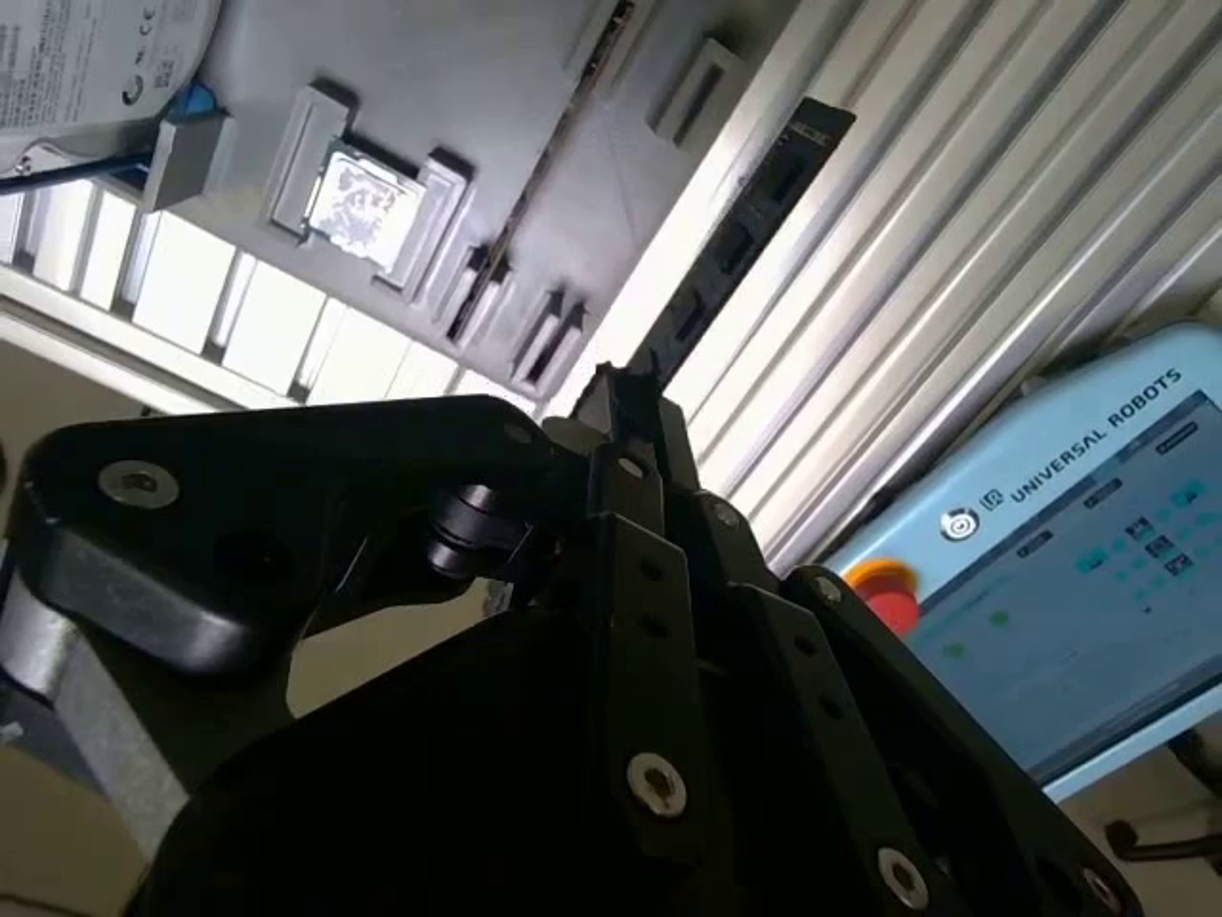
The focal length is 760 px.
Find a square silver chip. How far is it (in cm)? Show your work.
Pixel: (367, 205)
Edge pixels: (317, 187), (409, 230)
Span in pixels = √((409 − 317)² + (230 − 187)²) = 102 px
Actual span ≈ 3.6 cm
Distance from the camera = focal length × actual span ÷ span in pixels = 760 × 3.6 ÷ 102 = 26.8 cm
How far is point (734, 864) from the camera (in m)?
0.065
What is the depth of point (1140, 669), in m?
0.386
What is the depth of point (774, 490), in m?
0.368
